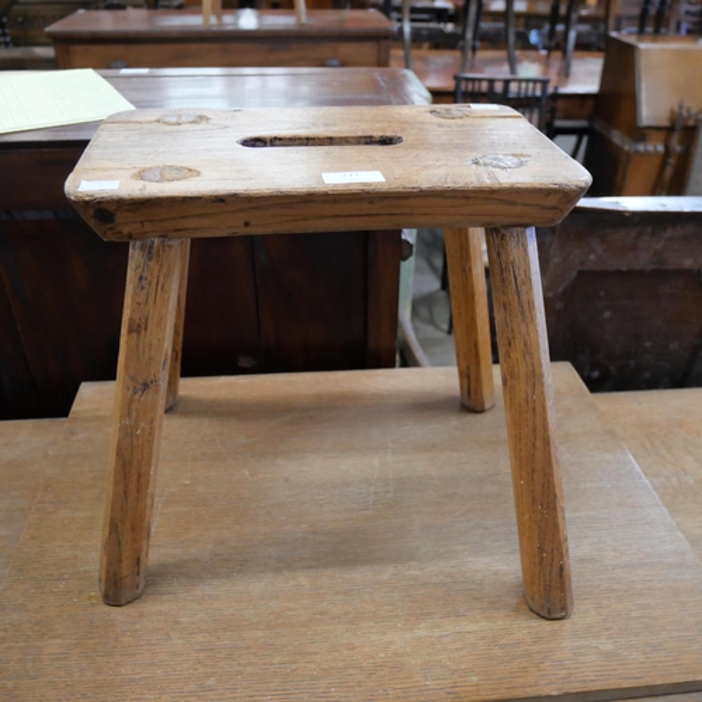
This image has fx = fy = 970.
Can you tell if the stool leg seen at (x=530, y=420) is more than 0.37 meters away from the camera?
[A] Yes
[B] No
A
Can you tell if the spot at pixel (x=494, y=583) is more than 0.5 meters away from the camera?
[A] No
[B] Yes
B
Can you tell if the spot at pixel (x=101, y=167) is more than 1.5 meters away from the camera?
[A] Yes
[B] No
B
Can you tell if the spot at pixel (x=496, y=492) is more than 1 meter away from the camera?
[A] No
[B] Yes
A
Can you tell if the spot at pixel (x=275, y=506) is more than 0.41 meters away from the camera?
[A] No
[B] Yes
B
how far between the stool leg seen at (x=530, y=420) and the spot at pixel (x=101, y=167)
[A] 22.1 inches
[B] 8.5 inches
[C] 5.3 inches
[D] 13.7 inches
D
